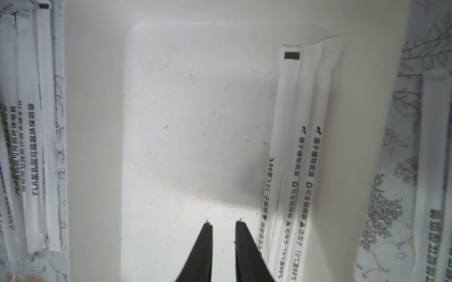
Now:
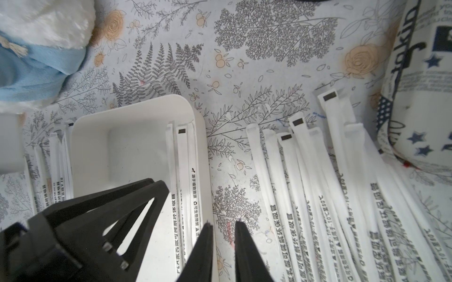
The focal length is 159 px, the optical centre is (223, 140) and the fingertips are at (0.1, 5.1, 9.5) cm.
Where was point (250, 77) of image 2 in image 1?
out of view
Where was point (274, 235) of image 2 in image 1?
[414, 251]
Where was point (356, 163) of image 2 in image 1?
out of view
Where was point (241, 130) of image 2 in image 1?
[410, 77]
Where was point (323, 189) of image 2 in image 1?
out of view
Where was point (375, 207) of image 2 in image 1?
out of view
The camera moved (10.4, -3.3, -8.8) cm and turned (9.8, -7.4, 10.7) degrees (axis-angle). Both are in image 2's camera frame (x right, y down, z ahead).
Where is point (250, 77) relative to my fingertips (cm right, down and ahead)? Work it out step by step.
Same point in image 1: out of view, so can't triangulate
Depth by eye ≈ 18.0 cm
Right of the camera ≈ 3.1 cm
Down from the camera ≈ -6.8 cm
Offset = (right, down, depth) - fingertips = (3.1, -6.8, 18.0) - (0.1, 5.1, 9.5) = (3.0, -11.9, 8.5) cm
Between the fingers? no
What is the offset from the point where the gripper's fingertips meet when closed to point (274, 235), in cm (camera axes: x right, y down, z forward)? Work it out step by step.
Same point in image 1: (414, 251)
Lens distortion: small
Without the rotation = (414, 251) rotated by (-9.8, 7.4, -10.7) degrees = (541, 273)
Parallax in x = 541 - 274 = 267 px
Pixels from centre = 541 - 223 = 318 px
Depth = (focal length · move right - pixels from centre · move ahead) / parallax = (159 · 10.4 - 318 · (-8.8)) / 267 = (1653.6 - (-2798.4)) / 267 = 4452 / 267 = 16.7 cm
Right of the camera ≈ 5.3 cm
Down from the camera ≈ 9.3 cm
Offset = (right, down, depth) - fingertips = (5.3, 9.3, 16.7) - (0.1, 5.1, 9.5) = (5.2, 4.2, 7.2) cm
Between the fingers? no
